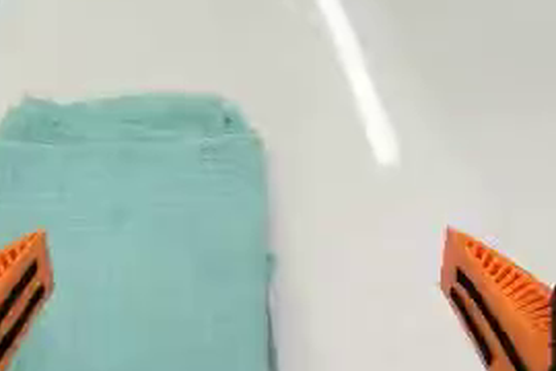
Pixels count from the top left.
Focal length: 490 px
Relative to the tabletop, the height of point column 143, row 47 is 0.0 cm.
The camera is 25.2 cm above the tabletop.
